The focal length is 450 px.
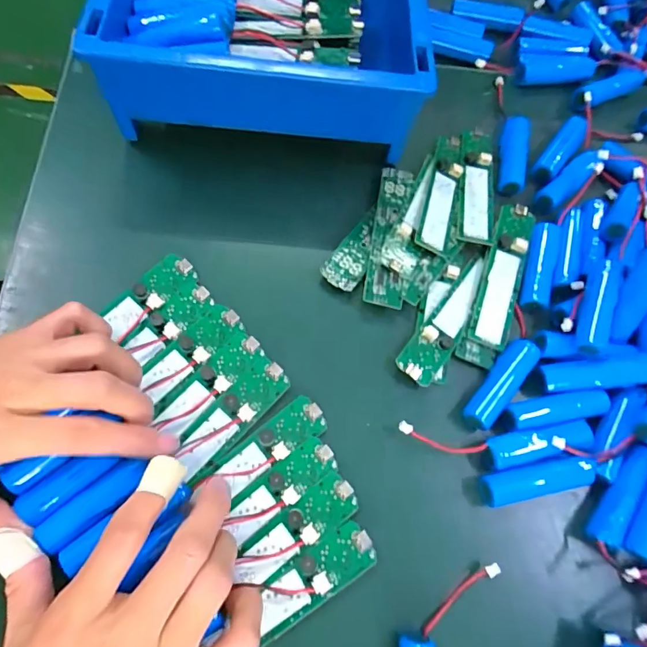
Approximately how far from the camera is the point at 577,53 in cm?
41.5

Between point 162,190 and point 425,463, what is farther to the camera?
point 162,190

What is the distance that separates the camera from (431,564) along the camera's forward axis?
0.27m

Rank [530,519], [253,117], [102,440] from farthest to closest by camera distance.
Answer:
[253,117], [530,519], [102,440]

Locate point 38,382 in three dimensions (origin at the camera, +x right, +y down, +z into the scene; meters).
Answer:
(-0.144, 0.030, 0.229)

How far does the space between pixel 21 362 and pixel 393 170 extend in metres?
0.28

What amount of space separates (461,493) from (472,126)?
0.957ft

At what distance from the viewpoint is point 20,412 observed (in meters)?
0.22

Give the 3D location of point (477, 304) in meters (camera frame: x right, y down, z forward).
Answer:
(0.108, -0.013, 0.317)

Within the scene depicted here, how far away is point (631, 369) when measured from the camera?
290 millimetres

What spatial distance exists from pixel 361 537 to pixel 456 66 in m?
0.41

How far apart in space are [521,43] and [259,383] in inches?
15.54

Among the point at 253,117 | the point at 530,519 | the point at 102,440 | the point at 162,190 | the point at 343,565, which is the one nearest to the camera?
the point at 102,440

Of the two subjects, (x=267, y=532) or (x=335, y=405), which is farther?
(x=335, y=405)

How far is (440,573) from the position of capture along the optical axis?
0.27 metres

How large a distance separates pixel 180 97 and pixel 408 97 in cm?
14.6

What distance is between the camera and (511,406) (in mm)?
288

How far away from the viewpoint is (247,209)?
344 millimetres

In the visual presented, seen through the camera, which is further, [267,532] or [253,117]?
[253,117]

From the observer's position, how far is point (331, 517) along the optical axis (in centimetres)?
26.4

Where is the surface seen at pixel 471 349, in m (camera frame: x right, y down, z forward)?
(0.100, 0.018, 0.308)

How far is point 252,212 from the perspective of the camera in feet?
1.13

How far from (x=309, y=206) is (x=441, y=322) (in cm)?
13.3
